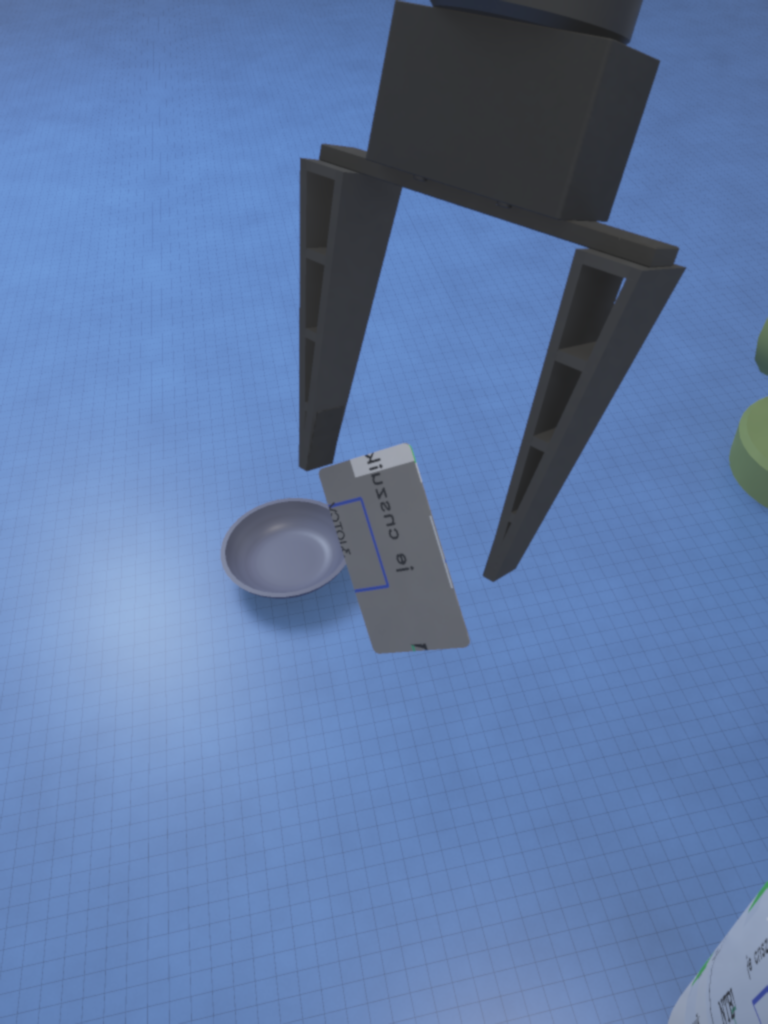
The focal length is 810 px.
What's the difference between how far the spot at pixel <423, 444> is and how far the card at <394, 552> is from the camera? I need it in centimetres. Reply in plain English. -> Roughly 26.4 centimeters farther from the camera.
Which one is more distant from the lens: the spot at pixel <420, 1> or the spot at pixel <585, 510>? Reply in plain English. -> The spot at pixel <420, 1> is further away.
Of the spot at pixel <709, 972> and the bowl at <283, 549>, which lies nearer to the camera? Reply in plain English. -> Should be the spot at pixel <709, 972>.
